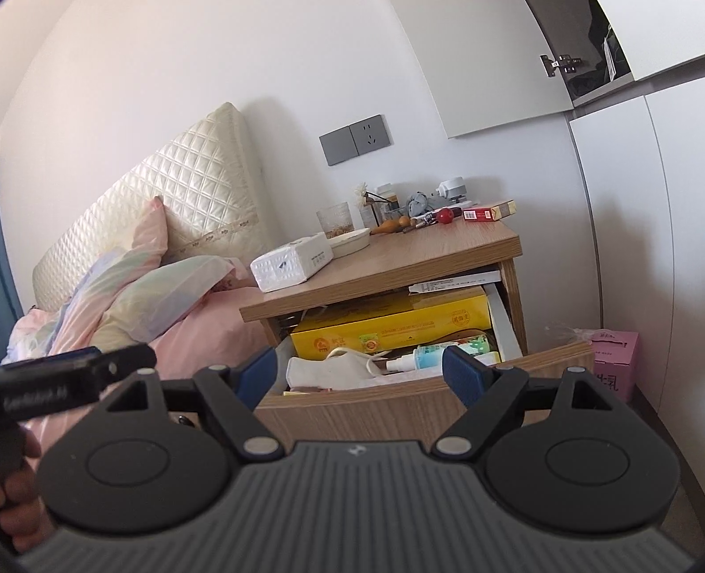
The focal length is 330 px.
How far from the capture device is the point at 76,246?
104.3 centimetres

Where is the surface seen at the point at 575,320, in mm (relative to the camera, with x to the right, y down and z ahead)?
(649, 107, 800)

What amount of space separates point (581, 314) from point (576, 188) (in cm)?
36.0

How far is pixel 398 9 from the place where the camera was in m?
0.623

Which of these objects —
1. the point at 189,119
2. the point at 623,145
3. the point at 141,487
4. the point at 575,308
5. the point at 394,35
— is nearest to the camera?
the point at 141,487

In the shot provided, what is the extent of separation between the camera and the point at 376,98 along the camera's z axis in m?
0.749

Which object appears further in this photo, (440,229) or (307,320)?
(440,229)

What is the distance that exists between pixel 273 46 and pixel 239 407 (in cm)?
101.0

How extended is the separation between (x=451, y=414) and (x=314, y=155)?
2.602 ft

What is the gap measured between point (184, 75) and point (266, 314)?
36.72 inches

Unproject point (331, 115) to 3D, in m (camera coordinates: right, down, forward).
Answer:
(-0.057, -0.452, 0.792)

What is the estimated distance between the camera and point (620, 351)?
0.520m

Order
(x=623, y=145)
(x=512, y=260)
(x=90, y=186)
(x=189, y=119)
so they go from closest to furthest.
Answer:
(x=512, y=260)
(x=623, y=145)
(x=189, y=119)
(x=90, y=186)

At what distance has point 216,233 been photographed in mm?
817

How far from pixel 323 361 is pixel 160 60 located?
1.189 m

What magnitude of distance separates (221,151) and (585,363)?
886 mm

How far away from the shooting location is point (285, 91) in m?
0.793

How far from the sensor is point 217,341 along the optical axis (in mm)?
556

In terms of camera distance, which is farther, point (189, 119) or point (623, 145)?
point (189, 119)

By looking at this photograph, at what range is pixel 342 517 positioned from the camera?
0.129 ft

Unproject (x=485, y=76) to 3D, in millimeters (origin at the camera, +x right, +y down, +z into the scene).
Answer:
(325, -513, 640)

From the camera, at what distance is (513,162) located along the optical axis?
2.357 feet

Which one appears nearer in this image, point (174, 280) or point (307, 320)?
point (307, 320)
